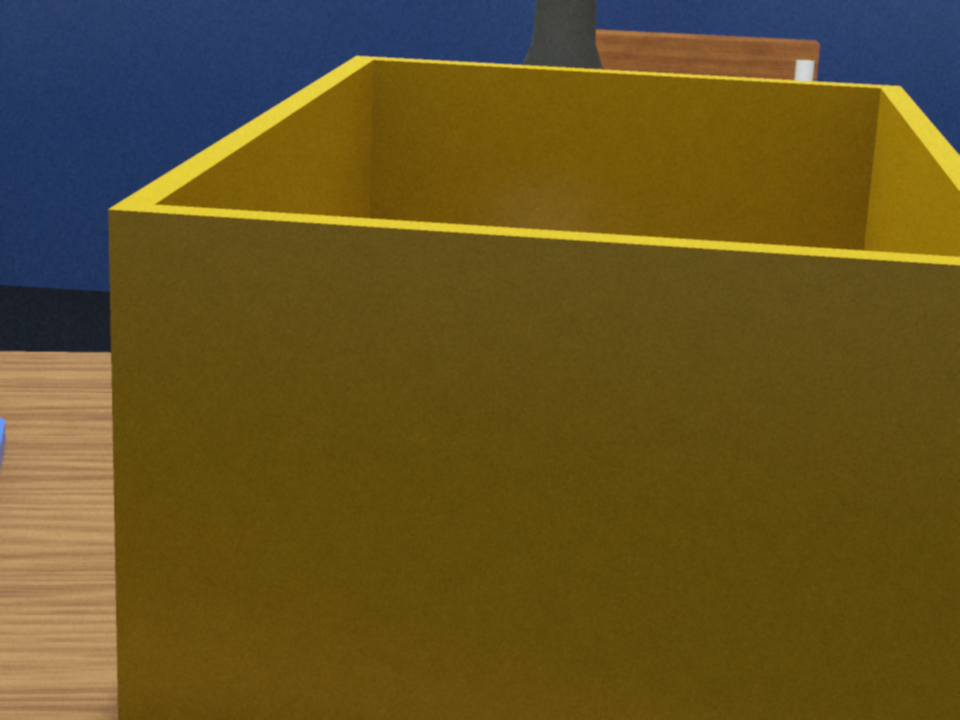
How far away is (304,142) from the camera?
0.704 meters

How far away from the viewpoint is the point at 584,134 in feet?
2.777

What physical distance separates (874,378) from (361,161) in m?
0.401

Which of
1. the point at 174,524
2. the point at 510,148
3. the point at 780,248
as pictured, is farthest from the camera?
the point at 510,148

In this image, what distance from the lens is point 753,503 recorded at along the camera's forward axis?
1.635 ft

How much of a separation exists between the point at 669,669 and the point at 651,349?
9.7cm

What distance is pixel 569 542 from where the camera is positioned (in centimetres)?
50.8

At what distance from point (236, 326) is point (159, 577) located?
8.3cm

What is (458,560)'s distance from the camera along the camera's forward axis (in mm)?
514

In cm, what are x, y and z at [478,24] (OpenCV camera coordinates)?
(-0.4, -79.2, 417.4)

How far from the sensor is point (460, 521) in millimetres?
510

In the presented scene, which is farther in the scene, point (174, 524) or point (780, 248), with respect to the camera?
point (174, 524)

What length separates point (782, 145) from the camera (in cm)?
83.7

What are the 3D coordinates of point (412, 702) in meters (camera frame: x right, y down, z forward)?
(-0.020, 0.102, 0.528)

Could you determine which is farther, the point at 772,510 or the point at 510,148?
the point at 510,148

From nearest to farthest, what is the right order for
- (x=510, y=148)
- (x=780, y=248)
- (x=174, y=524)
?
(x=780, y=248)
(x=174, y=524)
(x=510, y=148)

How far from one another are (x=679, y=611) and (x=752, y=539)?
0.100ft

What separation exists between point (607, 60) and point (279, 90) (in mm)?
1654

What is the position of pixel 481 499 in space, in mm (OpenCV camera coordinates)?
(0, 40, 507)

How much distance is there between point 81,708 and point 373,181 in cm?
36.4

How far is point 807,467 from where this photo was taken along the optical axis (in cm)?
49.3

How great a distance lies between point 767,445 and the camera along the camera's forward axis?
493mm

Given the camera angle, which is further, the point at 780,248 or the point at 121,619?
the point at 121,619
